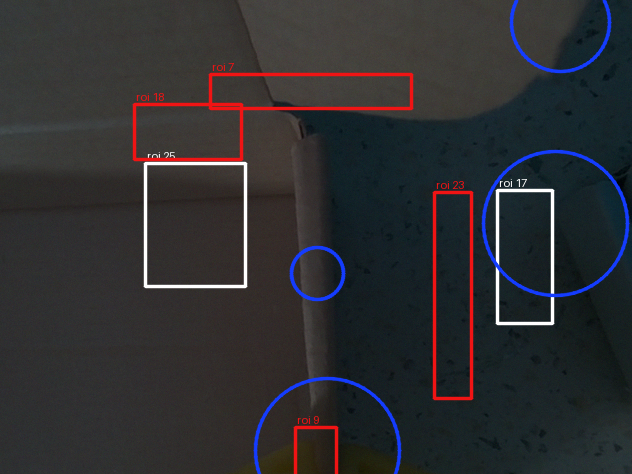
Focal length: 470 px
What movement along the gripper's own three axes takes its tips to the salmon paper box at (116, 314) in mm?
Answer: Left by 55 mm / up by 13 mm / forward by 39 mm
